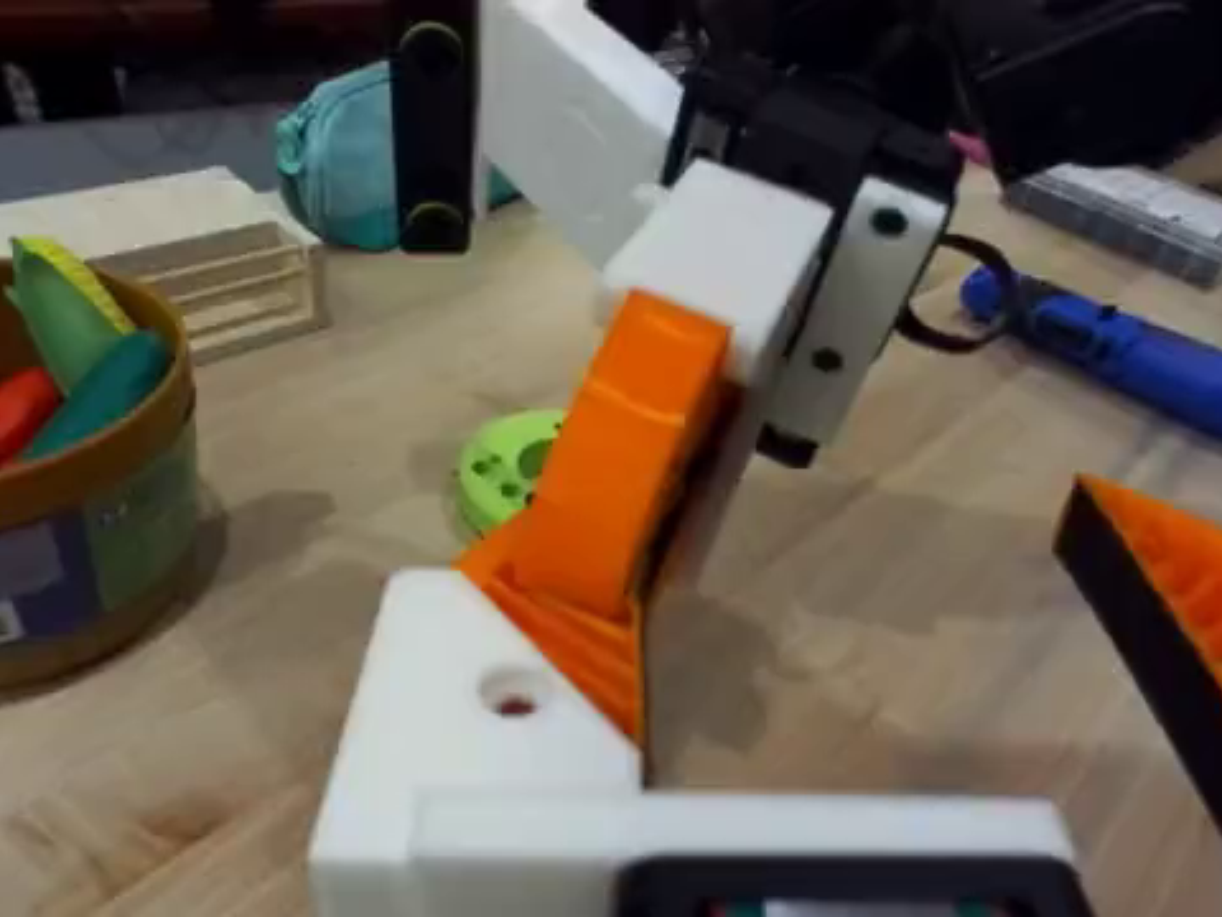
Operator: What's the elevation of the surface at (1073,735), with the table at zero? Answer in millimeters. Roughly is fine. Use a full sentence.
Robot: Relative to the table, the height of the surface at (1073,735) is 0 mm.
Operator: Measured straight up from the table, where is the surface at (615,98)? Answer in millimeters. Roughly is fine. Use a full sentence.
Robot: The surface at (615,98) is 207 mm above the table.
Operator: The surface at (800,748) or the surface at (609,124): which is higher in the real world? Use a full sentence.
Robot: The one that's higher is the surface at (609,124).
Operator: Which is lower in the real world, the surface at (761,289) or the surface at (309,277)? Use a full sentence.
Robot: Of the surface at (761,289) and the surface at (309,277), the surface at (309,277) is lower.
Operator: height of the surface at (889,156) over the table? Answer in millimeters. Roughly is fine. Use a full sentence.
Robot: Measured up from the table, the surface at (889,156) is at 221 mm.
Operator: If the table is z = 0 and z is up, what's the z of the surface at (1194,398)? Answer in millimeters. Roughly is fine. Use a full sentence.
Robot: Relative to the table, the height of the surface at (1194,398) is 24 mm.
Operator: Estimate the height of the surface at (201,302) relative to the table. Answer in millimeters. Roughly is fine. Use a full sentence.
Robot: Relative to the table, the height of the surface at (201,302) is 22 mm.
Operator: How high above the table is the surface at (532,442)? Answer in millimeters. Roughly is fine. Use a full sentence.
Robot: The surface at (532,442) is 20 mm above the table.
